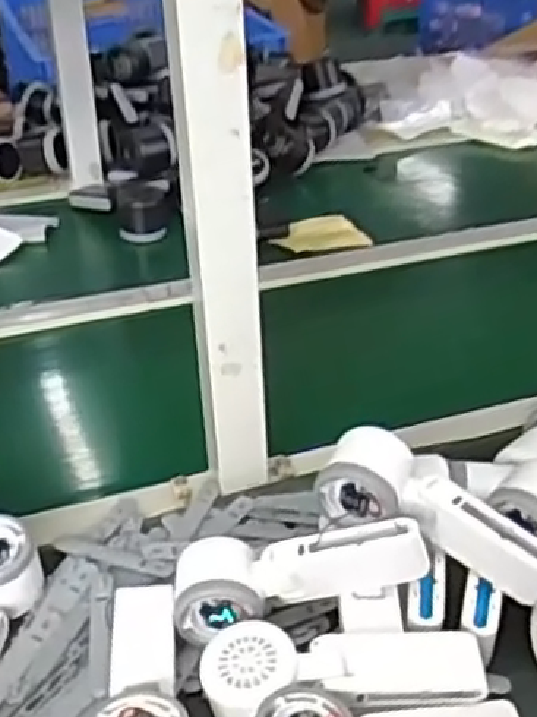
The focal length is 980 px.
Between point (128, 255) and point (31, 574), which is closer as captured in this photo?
point (31, 574)

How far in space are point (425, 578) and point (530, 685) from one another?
0.309 ft

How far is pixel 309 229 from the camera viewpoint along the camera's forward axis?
1.228m

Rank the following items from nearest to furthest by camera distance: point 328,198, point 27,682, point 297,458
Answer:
1. point 27,682
2. point 297,458
3. point 328,198

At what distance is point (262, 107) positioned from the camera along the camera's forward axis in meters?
1.482

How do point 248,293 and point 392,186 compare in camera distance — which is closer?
point 248,293

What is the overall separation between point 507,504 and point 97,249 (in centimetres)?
82.7

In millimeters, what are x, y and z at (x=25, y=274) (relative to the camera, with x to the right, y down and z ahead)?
(-296, -102, 1214)

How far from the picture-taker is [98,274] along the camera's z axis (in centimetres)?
133.2

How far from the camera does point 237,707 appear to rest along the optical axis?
544 mm

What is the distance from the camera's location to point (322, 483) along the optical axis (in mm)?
654

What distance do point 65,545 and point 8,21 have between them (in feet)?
5.602

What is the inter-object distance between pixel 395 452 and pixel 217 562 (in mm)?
141

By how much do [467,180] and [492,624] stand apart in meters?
1.056

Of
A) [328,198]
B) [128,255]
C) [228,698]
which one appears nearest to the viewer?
[228,698]

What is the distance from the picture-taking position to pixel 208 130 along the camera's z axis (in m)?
0.627

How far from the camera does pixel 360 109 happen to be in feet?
5.036

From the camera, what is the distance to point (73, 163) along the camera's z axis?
1348mm

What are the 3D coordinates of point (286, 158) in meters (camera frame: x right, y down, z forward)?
(0.025, -0.274, 1.369)

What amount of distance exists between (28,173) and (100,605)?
33.32 inches

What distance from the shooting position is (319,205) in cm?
144.0

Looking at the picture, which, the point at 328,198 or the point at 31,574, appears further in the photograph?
the point at 328,198

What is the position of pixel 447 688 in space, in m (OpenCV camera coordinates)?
(0.107, 0.197, 0.568)
